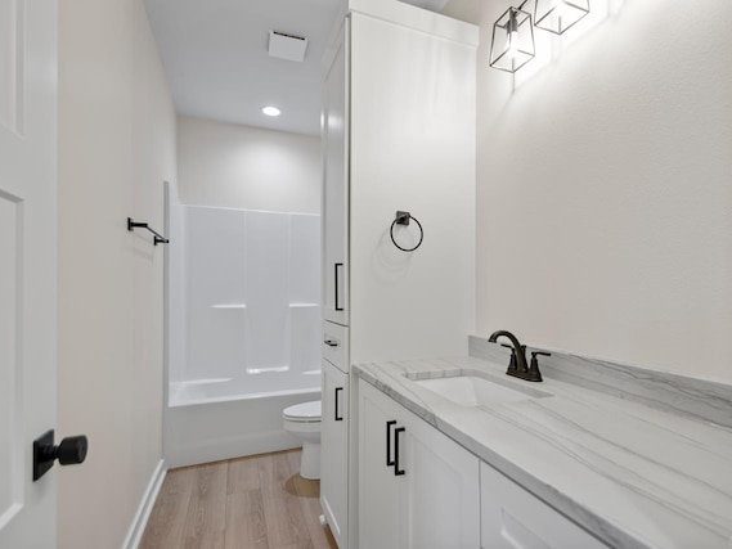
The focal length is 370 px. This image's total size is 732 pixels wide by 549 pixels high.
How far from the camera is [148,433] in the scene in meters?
2.12

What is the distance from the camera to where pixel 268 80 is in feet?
8.68

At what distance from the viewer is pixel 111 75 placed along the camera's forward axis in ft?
4.79

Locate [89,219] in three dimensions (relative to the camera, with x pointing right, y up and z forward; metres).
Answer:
(-0.88, 0.18, 1.24)

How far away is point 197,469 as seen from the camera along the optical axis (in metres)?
2.54

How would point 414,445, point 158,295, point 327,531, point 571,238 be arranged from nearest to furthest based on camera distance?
point 414,445, point 571,238, point 327,531, point 158,295

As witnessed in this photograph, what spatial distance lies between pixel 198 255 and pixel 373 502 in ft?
8.08

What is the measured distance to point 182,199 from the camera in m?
3.28

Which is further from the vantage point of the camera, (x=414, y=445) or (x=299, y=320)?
(x=299, y=320)

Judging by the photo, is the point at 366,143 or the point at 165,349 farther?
the point at 165,349

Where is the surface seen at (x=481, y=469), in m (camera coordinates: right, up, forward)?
(0.23, -0.39, 0.74)

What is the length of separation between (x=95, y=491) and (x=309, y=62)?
8.03 feet

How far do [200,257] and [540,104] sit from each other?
2.70 m

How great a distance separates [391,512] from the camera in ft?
3.77

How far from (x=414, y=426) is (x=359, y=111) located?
47.8 inches

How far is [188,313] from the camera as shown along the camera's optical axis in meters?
3.06

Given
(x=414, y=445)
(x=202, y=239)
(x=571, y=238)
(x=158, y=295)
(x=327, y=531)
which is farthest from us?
(x=202, y=239)

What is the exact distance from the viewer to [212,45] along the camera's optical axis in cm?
227

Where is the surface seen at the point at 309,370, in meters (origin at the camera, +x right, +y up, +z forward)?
(-0.49, -0.85, 3.32)

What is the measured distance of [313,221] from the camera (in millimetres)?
3423

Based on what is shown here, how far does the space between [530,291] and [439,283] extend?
0.39 metres

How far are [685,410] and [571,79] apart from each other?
106 cm

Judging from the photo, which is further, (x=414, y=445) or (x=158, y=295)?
(x=158, y=295)
